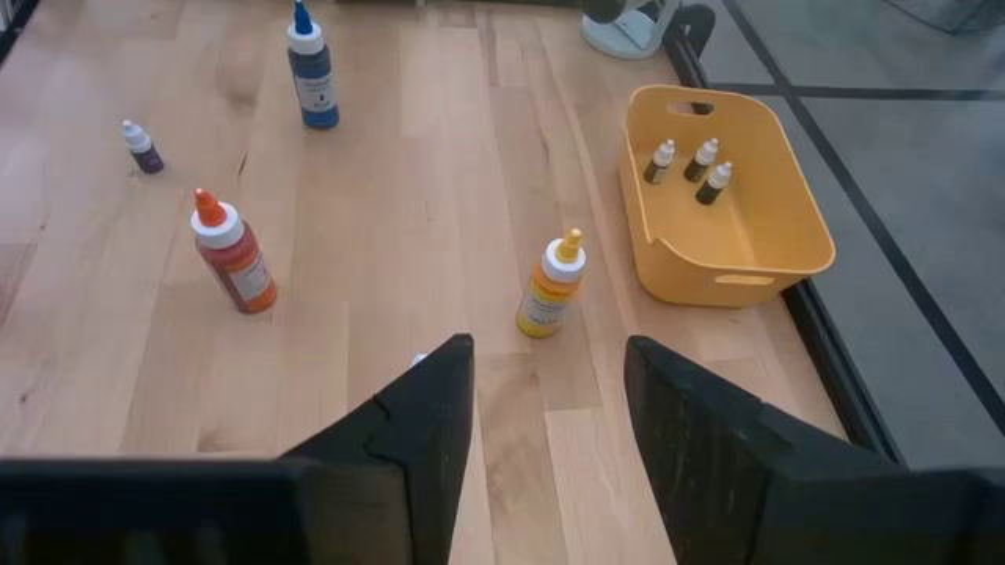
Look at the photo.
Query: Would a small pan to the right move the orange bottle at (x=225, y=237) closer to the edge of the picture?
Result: yes
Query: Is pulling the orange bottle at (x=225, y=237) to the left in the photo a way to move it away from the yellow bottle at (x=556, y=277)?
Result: yes
